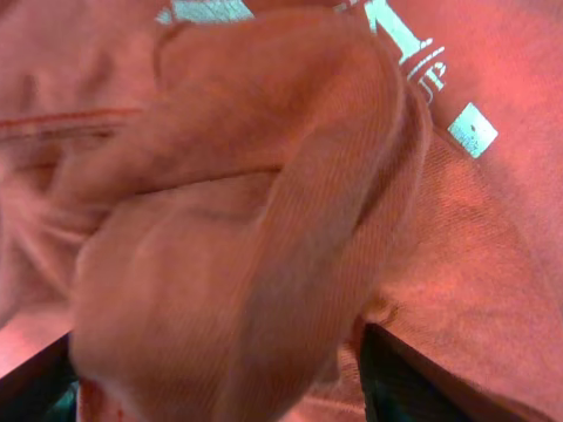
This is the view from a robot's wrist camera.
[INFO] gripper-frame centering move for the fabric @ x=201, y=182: 0.006 meters to the left / 0.037 meters up
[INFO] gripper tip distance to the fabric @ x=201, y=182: 0.042 meters
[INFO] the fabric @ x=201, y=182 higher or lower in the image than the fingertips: higher
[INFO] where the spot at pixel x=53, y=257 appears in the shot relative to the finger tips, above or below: above
